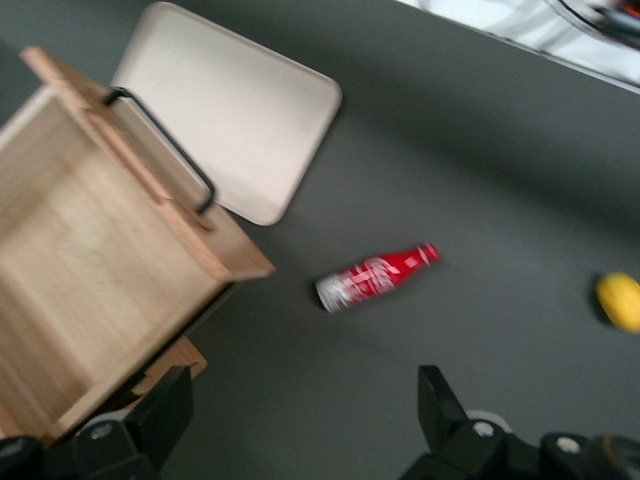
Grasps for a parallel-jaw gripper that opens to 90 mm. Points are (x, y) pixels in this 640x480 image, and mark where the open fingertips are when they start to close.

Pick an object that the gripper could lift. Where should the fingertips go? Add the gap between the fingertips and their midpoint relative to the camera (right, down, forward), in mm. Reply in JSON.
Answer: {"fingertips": [[368, 252], [387, 295]], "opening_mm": 73, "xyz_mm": [85, 53, 611]}

